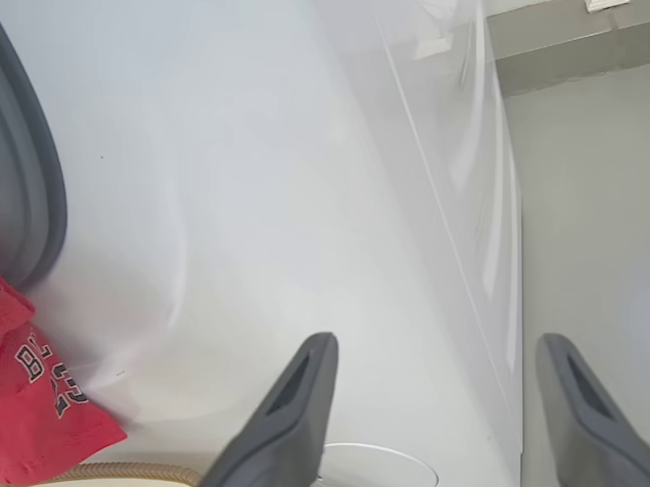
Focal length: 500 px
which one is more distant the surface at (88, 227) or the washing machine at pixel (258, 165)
The surface at (88, 227).
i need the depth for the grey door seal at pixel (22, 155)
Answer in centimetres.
23.5cm.
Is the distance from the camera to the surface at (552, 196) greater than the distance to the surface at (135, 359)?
Yes.
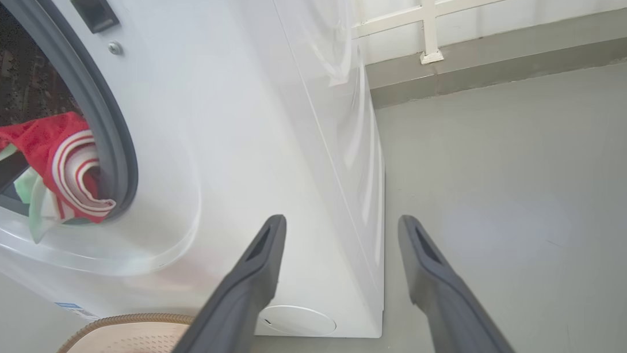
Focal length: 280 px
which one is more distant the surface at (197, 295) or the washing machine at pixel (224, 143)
The surface at (197, 295).
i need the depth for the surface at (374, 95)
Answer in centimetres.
81.6cm.
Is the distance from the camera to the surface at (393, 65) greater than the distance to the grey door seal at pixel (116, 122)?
Yes.
